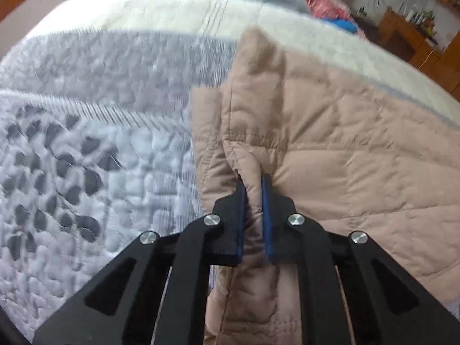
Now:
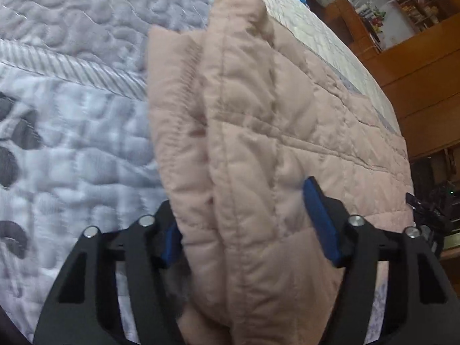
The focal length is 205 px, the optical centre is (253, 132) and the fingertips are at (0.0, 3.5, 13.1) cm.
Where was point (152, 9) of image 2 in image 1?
[197, 70]
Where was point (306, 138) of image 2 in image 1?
[321, 140]
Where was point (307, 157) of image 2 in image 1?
[323, 156]
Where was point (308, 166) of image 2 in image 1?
[326, 164]
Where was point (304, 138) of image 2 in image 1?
[319, 141]
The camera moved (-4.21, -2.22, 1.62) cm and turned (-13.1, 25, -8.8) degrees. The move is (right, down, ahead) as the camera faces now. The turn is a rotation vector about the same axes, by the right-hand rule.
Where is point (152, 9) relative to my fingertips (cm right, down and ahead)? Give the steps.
In image 1: (197, 70)
Lens distortion: too large to triangulate
Depth by eye: about 12.6 cm
Right of the camera: about -8.0 cm
Down from the camera: about -9.7 cm
From the fingertips = (right, down, depth) - fingertips = (-8.0, -9.7, 12.6) - (0.0, 3.5, 13.1) = (-8.0, -13.2, -0.5) cm
Is that point where the fingertips would close? no
